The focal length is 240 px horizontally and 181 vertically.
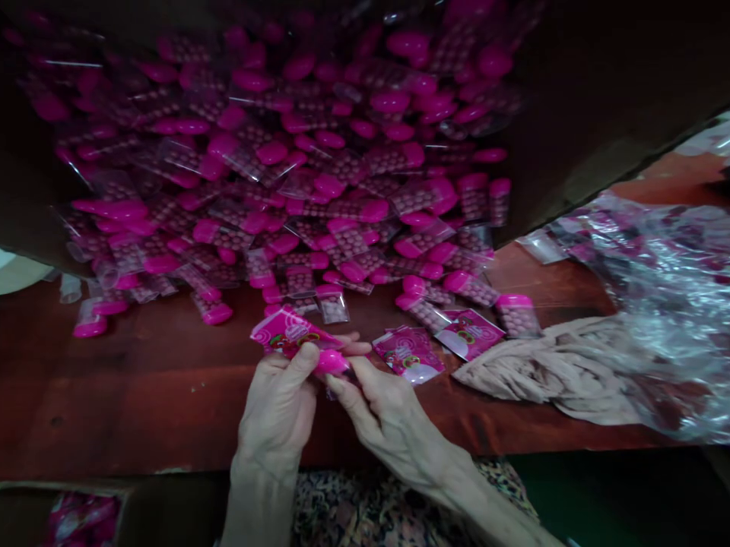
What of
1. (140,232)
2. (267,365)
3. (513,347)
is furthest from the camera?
(513,347)

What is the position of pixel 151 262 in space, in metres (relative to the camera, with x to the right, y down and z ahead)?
(-0.251, -0.018, 0.232)

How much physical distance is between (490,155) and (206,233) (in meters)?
0.339

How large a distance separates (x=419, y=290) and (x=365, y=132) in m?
0.258

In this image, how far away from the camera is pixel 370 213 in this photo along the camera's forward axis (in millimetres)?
284

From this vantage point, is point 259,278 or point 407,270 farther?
point 407,270

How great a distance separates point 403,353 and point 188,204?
0.351 metres

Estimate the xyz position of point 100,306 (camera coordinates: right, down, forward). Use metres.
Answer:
(-0.352, 0.060, 0.247)

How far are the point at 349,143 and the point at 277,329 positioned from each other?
0.323 m

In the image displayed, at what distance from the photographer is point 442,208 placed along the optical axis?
0.325 metres

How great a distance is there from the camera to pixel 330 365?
202 millimetres

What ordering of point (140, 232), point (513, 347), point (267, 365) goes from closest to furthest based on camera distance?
point (267, 365) < point (140, 232) < point (513, 347)

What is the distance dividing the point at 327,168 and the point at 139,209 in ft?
0.745

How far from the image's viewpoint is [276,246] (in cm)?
30.0

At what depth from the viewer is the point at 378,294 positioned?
1.128 feet

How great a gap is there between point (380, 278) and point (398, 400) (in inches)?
7.59

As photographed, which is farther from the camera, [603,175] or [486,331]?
[486,331]

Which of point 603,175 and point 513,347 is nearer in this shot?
point 603,175

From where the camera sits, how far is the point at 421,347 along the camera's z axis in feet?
1.030

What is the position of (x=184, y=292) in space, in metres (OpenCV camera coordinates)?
(-0.252, 0.036, 0.288)

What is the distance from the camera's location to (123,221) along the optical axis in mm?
205

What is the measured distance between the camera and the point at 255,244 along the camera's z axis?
0.315 metres

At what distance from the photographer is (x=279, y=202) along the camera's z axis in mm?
295
